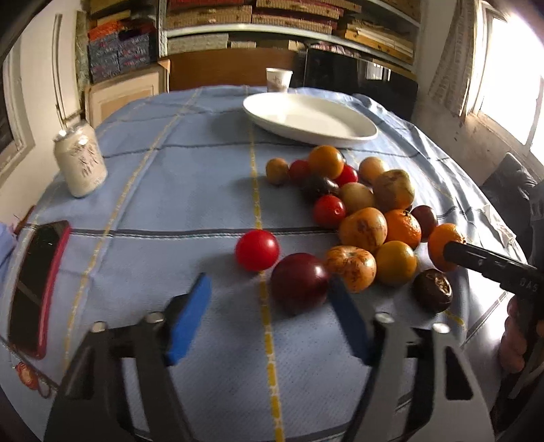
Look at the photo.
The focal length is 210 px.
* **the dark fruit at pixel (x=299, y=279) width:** 0.038 m.
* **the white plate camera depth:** 0.392 m.
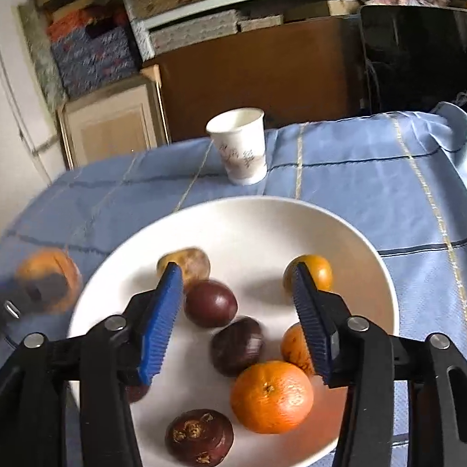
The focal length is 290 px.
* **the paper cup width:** 0.062 m.
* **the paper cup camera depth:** 0.334 m.
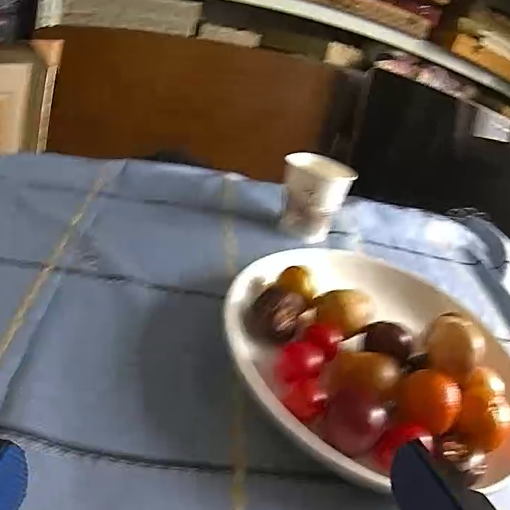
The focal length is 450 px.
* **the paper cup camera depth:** 0.441 m.
